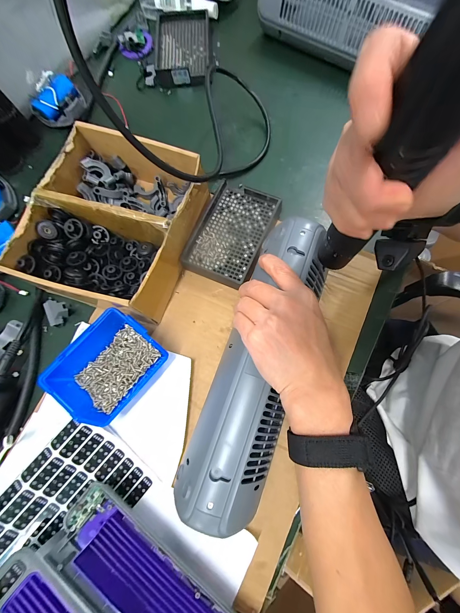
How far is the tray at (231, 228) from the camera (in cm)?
31.7
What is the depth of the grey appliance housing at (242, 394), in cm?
23.2
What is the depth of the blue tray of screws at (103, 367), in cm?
26.9
